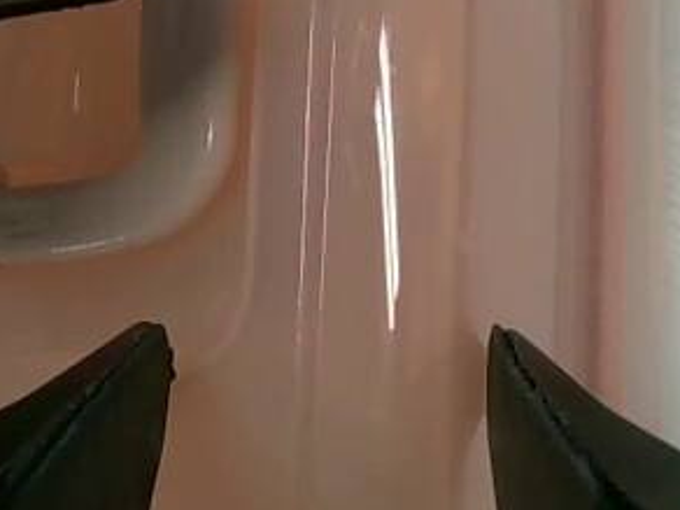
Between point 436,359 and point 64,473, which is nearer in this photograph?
point 64,473

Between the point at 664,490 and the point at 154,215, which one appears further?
the point at 154,215

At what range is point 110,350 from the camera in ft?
0.432

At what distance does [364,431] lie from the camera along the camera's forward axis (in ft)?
0.553

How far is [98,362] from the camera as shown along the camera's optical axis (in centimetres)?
12.5

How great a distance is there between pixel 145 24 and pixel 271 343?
0.210 ft

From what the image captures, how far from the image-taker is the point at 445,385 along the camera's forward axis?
170 millimetres

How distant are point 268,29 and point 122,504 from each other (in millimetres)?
91

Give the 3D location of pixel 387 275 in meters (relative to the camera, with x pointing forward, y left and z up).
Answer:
(0.169, -0.009, -0.004)

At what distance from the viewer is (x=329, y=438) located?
169 mm

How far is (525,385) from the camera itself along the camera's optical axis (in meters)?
0.120

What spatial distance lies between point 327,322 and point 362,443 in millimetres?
23

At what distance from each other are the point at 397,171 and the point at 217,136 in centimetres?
3.3

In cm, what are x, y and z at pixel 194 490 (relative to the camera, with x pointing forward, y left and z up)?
(18.0, 2.8, -4.6)

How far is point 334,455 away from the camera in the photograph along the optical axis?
0.169 metres

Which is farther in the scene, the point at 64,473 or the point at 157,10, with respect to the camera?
the point at 157,10

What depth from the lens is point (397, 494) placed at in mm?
168

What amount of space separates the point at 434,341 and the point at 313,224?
0.031 metres

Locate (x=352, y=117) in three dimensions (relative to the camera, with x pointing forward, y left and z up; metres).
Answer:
(0.170, -0.002, 0.026)

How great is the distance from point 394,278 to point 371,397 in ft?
0.073

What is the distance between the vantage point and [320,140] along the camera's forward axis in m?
0.171
